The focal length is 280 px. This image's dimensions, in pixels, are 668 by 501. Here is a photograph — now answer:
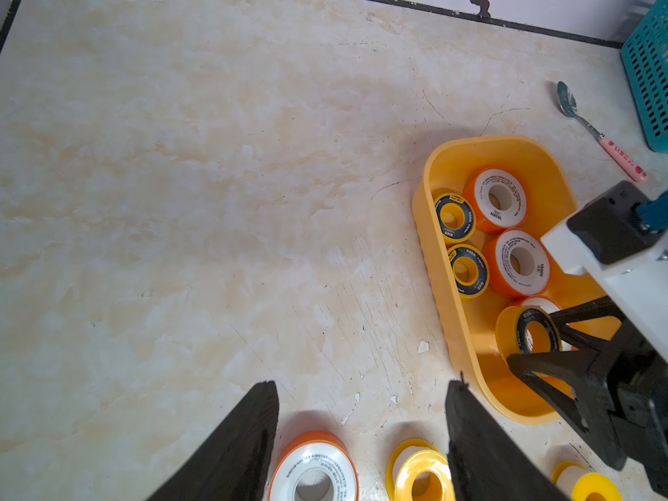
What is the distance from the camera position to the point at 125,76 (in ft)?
1.042

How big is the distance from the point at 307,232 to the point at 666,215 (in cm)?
25.8

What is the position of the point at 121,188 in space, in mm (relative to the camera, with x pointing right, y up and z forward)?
(-206, 57, 289)

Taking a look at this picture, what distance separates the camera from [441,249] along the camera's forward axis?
0.248 meters

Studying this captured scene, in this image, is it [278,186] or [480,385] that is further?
[278,186]

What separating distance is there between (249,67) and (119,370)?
320 millimetres

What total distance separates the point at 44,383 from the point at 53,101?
0.833ft

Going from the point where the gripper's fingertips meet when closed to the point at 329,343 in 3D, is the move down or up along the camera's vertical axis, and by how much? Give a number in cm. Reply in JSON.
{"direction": "down", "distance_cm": 3.6}

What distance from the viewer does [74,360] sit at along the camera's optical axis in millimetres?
253

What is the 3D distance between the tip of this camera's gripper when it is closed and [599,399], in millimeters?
155

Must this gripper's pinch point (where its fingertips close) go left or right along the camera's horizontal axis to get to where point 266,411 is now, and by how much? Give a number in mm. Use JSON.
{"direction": "left", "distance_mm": 29}

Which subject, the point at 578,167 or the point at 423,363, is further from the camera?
the point at 578,167

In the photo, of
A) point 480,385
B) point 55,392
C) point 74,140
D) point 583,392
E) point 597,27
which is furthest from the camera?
point 597,27

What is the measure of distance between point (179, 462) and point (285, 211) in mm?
220

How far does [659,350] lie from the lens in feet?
0.424

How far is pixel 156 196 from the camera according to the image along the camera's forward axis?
29.1 centimetres

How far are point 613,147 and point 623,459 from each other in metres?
0.396

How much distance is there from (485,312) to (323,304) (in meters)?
0.175

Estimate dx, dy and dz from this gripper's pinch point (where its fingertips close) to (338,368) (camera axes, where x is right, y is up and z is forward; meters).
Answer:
(-0.002, -0.057, 0.173)

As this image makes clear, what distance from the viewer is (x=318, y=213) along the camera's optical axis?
11.95 inches

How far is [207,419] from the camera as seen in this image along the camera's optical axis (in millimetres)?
251

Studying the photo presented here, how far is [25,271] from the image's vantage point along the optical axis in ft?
0.869

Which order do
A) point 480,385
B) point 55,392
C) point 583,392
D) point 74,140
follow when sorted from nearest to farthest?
point 583,392 < point 480,385 < point 55,392 < point 74,140

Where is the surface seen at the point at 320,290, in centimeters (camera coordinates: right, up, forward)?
(-1.2, -3.7, 28.5)

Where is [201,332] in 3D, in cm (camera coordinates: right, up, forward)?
(-11.9, -6.9, 26.6)

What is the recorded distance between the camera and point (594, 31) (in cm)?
44.0

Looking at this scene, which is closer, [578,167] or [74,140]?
[74,140]
